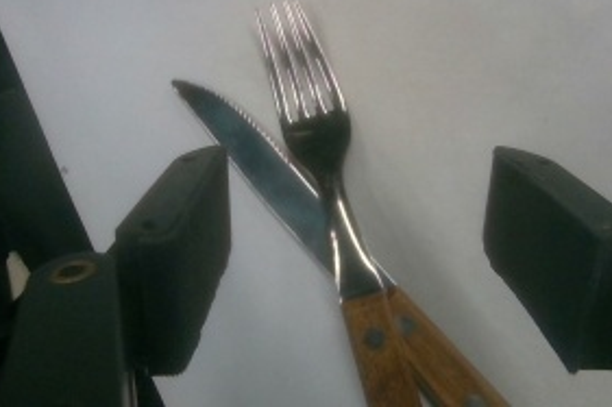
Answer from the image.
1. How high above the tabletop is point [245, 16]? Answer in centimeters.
It's 0.0 centimetres up.
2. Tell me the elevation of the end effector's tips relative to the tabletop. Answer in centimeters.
I'd estimate 4.9 centimetres.
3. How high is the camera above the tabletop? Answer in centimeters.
It's 15.8 centimetres up.
